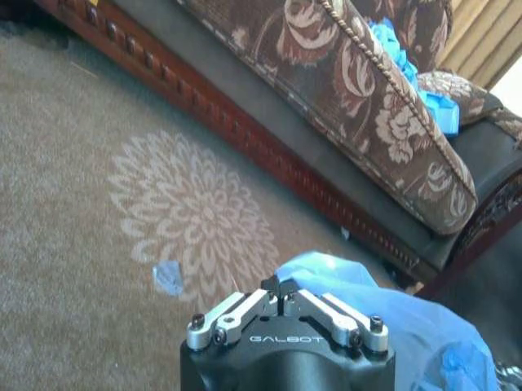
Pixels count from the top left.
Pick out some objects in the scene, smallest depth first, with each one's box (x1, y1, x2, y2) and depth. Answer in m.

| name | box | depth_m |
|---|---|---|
| clear plastic scrap | [153, 260, 183, 296] | 0.471 |
| brown floral sofa | [36, 0, 522, 295] | 0.614 |
| blue plastic bag | [369, 18, 460, 137] | 0.996 |

